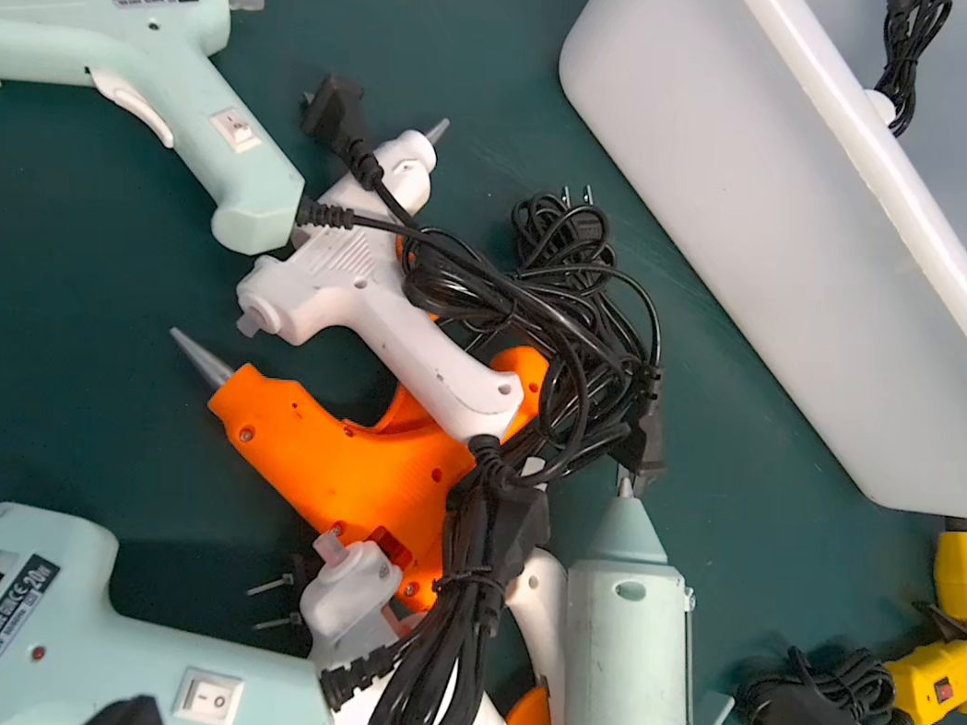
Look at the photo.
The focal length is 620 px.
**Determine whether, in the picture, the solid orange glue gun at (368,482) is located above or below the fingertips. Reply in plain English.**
In the picture, the solid orange glue gun at (368,482) is above the fingertips.

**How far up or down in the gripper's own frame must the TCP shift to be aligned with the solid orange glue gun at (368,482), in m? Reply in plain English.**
The up/down move of the end effector in its own frame that lines it up with the solid orange glue gun at (368,482) is 0.043 meters down.

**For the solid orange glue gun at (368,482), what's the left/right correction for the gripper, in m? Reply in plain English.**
In the left-right direction, the solid orange glue gun at (368,482) is displaced from the claw by 0.034 meters left.

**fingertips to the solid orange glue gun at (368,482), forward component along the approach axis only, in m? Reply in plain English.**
The approach-axis offset between the TCP and the solid orange glue gun at (368,482) is 0.105 meters.

